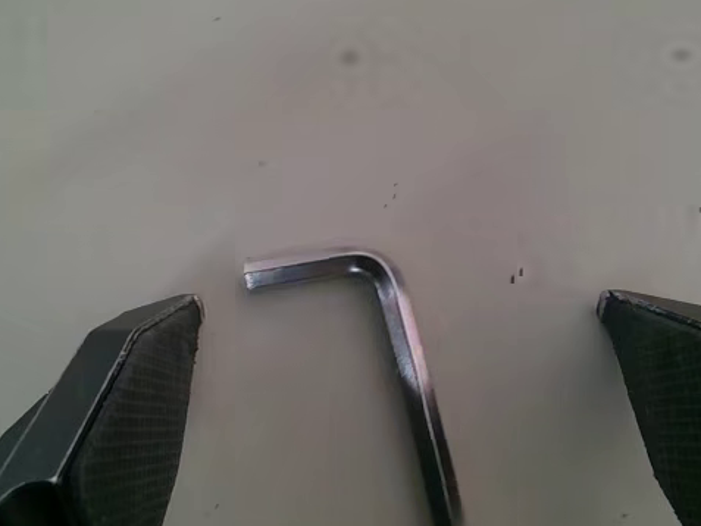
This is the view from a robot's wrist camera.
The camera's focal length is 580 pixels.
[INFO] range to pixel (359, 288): 10.3 centimetres
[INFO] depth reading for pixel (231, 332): 10.0 centimetres
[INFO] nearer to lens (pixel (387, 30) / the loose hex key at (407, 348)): the loose hex key at (407, 348)
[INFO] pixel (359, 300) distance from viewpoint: 10.2 centimetres
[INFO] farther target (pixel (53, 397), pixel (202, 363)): pixel (202, 363)
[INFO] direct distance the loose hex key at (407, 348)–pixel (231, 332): 3.0 centimetres
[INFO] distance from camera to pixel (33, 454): 5.7 centimetres
